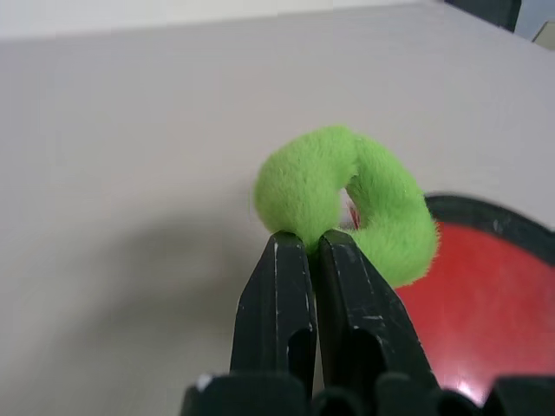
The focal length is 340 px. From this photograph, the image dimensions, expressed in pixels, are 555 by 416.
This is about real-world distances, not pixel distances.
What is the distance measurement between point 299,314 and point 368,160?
0.065 meters

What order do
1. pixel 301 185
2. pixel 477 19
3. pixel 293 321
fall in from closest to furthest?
pixel 293 321 → pixel 301 185 → pixel 477 19

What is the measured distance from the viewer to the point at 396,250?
10.7 cm

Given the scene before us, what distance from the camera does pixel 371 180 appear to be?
11.1cm

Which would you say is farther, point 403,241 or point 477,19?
point 477,19

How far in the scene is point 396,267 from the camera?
0.106 metres

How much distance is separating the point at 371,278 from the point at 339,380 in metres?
0.021

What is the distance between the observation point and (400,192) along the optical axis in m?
0.110

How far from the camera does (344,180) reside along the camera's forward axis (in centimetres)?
10.9

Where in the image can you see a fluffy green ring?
(347, 195)

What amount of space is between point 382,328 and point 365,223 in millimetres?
55

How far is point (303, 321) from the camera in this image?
61 mm

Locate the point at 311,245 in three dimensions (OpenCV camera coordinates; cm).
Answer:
(0.9, 0.9, 8.9)

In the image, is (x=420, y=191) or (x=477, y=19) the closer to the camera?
(x=420, y=191)

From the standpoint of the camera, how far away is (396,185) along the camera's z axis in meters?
0.110

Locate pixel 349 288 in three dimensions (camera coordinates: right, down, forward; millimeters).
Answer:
(14, 15, 68)

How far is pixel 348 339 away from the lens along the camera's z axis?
0.062 m
